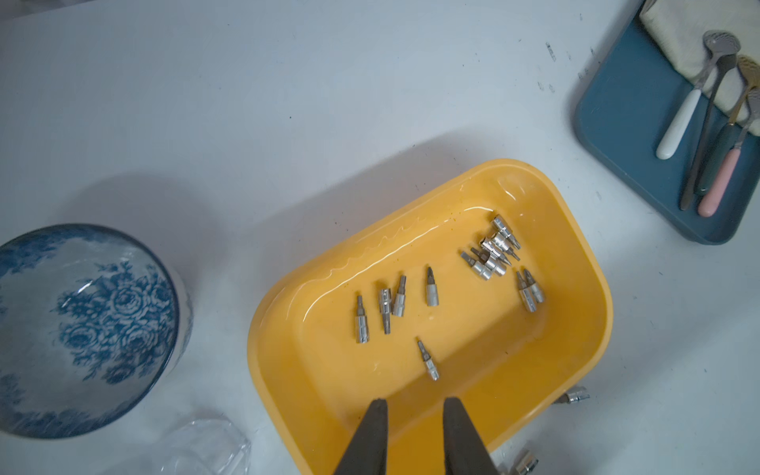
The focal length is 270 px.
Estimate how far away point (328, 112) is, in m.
0.26
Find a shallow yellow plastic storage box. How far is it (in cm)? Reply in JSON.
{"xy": [510, 357], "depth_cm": 24.2}
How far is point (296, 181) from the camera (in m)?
0.25
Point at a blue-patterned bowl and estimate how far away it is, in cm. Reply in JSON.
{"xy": [96, 315], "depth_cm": 19.3}
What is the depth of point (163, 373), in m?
0.17
